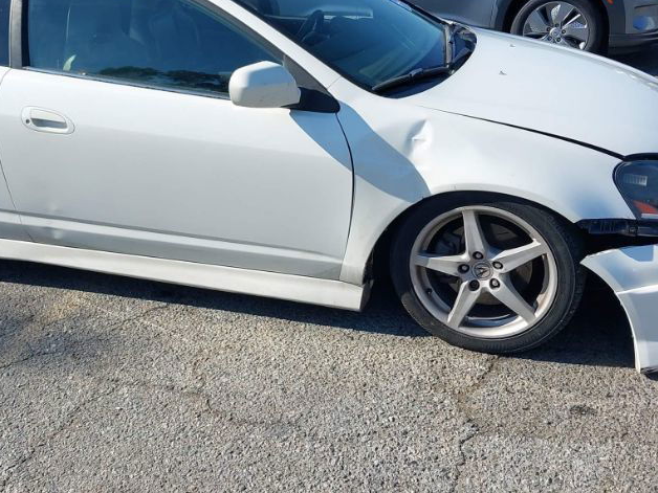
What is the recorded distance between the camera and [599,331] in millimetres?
3750

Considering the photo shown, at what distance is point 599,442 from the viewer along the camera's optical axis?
10.2 ft

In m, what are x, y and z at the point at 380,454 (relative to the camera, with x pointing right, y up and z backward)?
(0.16, -0.67, -3.06)

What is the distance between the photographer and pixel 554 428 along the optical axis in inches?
125

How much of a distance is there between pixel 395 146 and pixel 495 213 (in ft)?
1.40

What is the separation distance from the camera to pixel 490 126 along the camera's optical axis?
3.40 metres

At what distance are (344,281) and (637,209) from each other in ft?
3.52

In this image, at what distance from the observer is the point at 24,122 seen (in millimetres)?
3697

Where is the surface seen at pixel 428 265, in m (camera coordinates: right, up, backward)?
(0.37, -0.07, -3.53)

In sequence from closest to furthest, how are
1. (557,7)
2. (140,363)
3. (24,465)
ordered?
(24,465), (140,363), (557,7)

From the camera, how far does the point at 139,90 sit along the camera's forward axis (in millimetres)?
3620

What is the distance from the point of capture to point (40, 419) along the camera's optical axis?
3231 mm

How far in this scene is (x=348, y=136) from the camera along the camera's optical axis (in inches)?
135

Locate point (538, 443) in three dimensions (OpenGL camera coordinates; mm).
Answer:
(670, -633, -3114)

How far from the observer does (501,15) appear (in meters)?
7.59

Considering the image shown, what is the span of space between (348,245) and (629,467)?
3.97ft

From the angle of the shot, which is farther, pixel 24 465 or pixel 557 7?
pixel 557 7

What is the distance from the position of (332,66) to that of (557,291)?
1.17m

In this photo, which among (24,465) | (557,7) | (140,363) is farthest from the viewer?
(557,7)

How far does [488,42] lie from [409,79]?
833mm

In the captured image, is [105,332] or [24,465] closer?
[24,465]

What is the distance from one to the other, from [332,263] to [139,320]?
90 centimetres
